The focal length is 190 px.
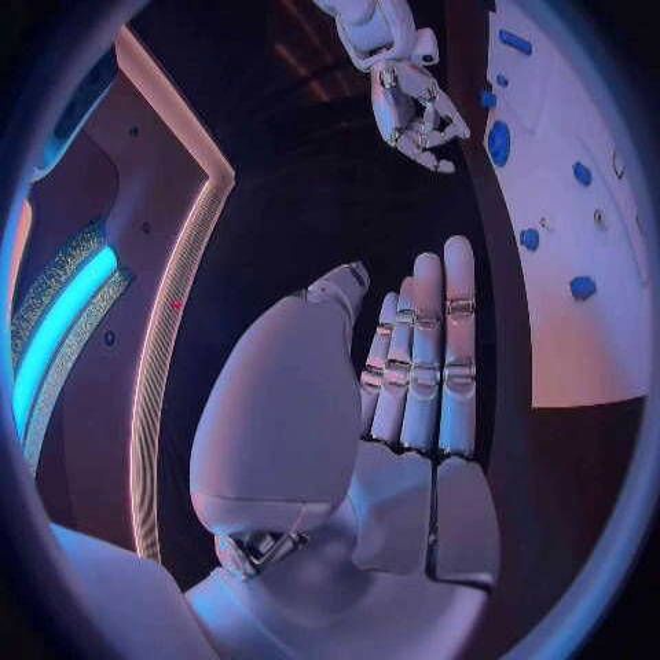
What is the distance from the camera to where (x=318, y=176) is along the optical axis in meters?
0.964

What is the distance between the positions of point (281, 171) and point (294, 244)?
0.647 m

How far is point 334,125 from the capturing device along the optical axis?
103.7cm

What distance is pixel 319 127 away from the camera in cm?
106.9

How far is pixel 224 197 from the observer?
4.439ft

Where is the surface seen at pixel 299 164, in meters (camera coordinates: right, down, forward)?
(-0.227, -0.902, 1.074)

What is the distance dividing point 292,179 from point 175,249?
97.4 cm

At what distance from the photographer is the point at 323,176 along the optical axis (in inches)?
37.27

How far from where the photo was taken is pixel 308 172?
1.008 meters

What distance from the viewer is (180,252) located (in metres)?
1.106

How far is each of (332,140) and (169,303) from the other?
1.469 m

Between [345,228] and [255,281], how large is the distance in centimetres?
51.4

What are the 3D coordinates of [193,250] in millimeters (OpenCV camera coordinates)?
(-1097, -497, 1182)

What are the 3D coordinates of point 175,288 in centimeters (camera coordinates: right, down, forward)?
(-116.8, -24.8, 108.6)

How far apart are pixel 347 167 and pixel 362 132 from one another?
30.5 cm

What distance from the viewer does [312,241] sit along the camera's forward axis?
33.47 inches

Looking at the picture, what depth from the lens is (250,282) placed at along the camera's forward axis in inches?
36.98

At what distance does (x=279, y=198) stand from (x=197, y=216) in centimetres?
79.8
